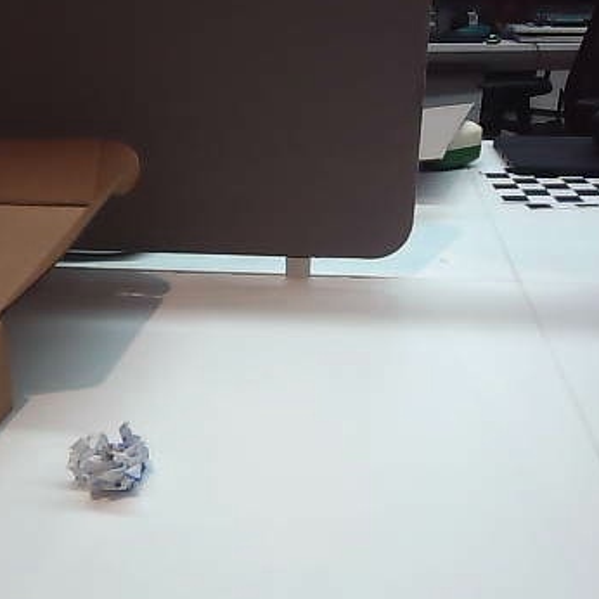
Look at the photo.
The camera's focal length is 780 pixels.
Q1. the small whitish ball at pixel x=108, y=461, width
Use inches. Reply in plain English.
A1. From the image, the width of the small whitish ball at pixel x=108, y=461 is estimated at 1.7 inches.

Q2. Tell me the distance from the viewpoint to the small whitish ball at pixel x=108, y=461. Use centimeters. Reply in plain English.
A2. From where the picture was taken, the small whitish ball at pixel x=108, y=461 is about 40.9 centimeters away.

